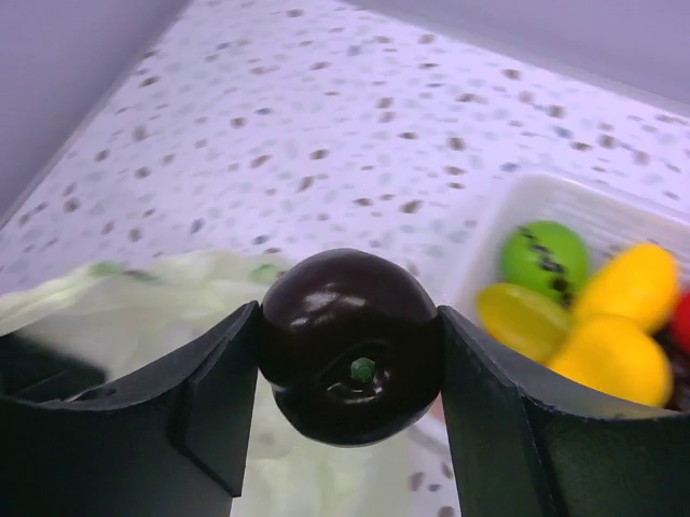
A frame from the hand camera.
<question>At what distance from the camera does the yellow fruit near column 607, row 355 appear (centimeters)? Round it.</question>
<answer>~30 cm</answer>
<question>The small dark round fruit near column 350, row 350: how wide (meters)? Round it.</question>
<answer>~0.06 m</answer>
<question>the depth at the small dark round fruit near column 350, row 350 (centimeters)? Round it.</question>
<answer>~12 cm</answer>
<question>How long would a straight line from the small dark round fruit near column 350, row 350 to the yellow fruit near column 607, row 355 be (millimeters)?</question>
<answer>~258 mm</answer>
